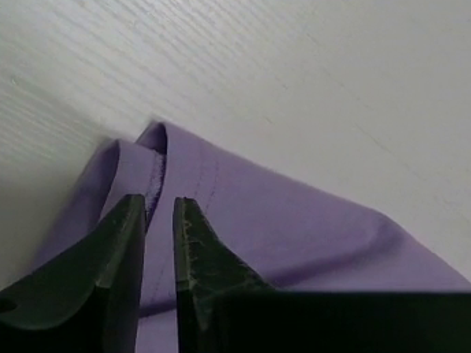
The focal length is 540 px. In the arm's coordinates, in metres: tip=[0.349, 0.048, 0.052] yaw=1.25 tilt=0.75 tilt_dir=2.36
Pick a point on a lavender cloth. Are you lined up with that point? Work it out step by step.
Lavender cloth: pixel (304, 238)
Going straight down, the gripper lands at: (125, 178)
Error right in the picture ≈ 0.076 m
Error up in the picture ≈ -0.035 m
Picture right, in the arm's axes = (cos(yaw), sin(yaw)) = (cos(1.25), sin(1.25)) = (0.315, 0.949)
Picture up, in the arm's axes = (-sin(yaw), cos(yaw)) = (-0.949, 0.315)
Move = error right × picture right + error up × picture up = 0.076 × (0.315, 0.949) + (-0.035) × (-0.949, 0.315) = (0.057, 0.061) m
Target = tip + move = (0.349, 0.048) + (0.057, 0.061) = (0.406, 0.109) m
Distance to move = √(0.057² + 0.061²) = 0.083 m
Lined up (within 0.02 m)? 0.083 ≥ 0.02, so no
